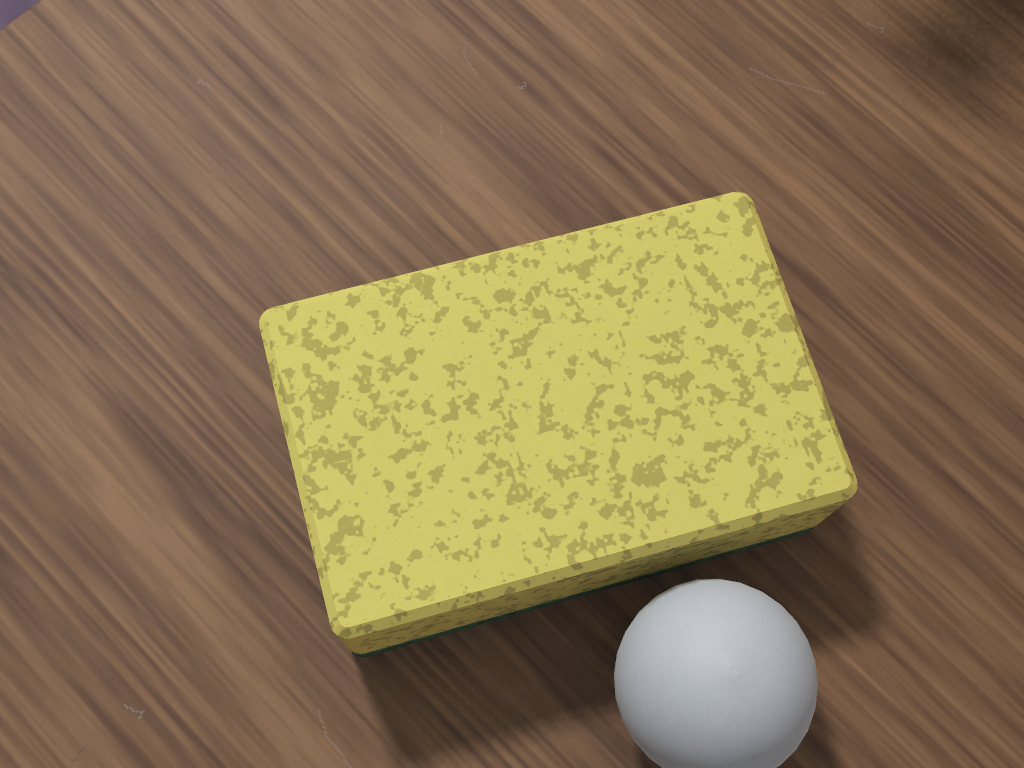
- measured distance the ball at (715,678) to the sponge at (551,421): 6.2 cm
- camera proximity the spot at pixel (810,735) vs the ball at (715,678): the ball at (715,678)
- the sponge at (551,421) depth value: 27.1 cm
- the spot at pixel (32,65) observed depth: 33.9 cm
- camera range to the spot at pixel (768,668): 25.4 cm
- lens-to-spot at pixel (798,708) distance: 25.7 cm
